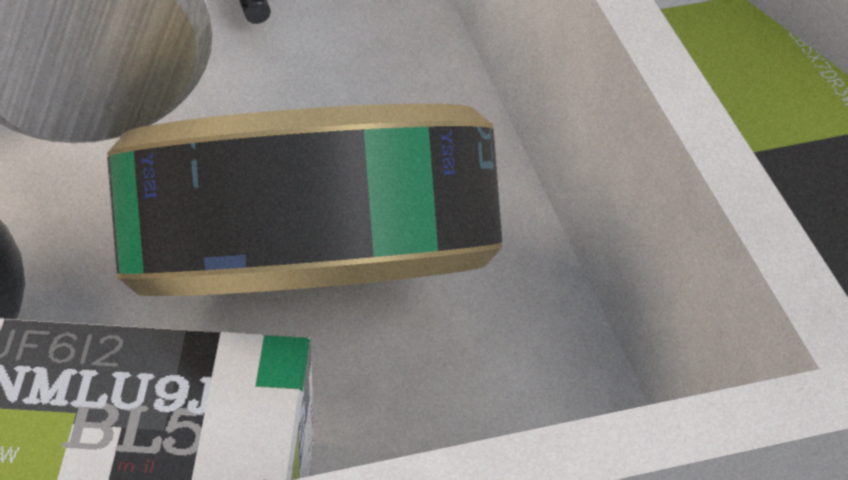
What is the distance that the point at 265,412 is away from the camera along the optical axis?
27.6 cm

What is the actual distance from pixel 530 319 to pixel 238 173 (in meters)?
0.100

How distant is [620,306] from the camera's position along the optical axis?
0.335 m

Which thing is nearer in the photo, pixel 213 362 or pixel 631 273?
pixel 213 362

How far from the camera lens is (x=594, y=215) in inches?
13.44

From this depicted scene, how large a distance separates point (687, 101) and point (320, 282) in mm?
85

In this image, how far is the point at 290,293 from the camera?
0.348 metres

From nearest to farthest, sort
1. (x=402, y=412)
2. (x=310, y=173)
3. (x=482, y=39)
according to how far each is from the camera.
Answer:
(x=310, y=173) < (x=402, y=412) < (x=482, y=39)

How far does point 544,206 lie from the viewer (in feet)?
1.222

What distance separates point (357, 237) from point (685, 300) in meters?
0.072

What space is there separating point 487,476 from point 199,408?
0.244 ft

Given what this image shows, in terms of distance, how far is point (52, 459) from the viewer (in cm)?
26.6

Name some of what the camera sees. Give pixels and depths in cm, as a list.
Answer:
- can (304,198): 27.2 cm

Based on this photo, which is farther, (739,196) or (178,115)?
(178,115)

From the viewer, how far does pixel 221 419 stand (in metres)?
0.274

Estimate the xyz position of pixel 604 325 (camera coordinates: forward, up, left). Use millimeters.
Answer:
(344, -21, -44)

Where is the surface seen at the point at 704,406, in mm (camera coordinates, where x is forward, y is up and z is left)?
(236, -28, -47)

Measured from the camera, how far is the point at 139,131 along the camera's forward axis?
0.290 meters
